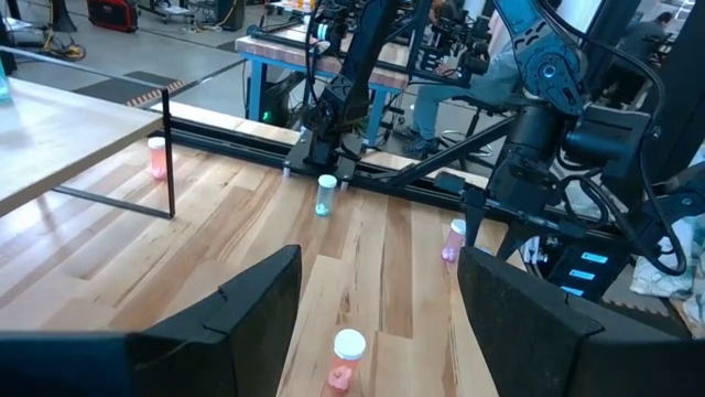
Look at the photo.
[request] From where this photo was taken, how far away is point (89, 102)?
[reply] Around 396 mm
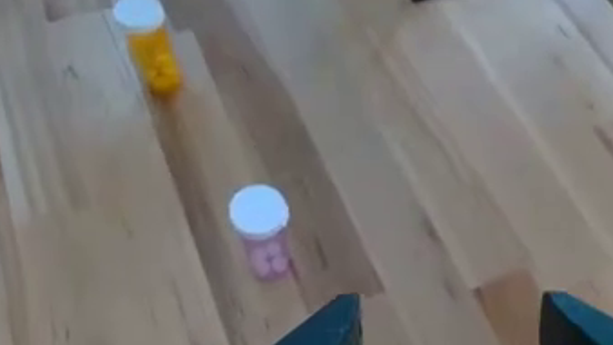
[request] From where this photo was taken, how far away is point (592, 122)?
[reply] Around 384 mm
